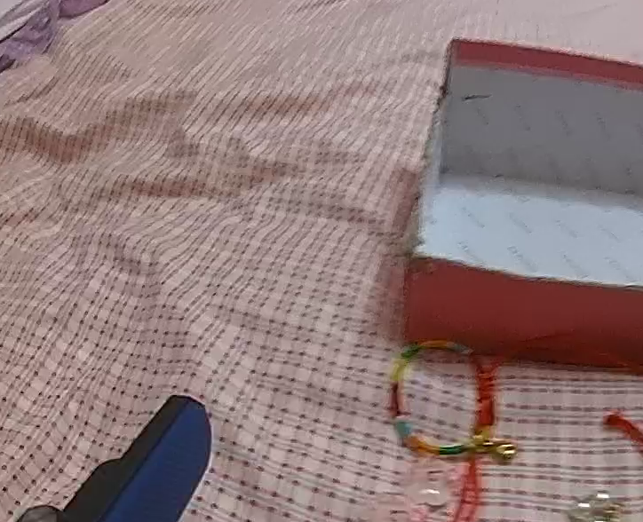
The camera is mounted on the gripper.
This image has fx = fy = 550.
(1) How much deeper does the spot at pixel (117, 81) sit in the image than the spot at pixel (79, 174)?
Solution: Around 9.9 centimetres.
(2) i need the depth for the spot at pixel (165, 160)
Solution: Around 35.0 centimetres.
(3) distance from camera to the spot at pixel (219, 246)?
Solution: Around 27.8 centimetres.
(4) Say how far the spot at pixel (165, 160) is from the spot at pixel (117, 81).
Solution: Around 15.2 centimetres.
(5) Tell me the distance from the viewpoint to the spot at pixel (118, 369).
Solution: Around 21.9 centimetres.
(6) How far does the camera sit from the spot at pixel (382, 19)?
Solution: Around 58.6 centimetres.
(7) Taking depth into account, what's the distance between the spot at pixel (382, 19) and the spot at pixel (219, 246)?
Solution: Around 42.6 centimetres.
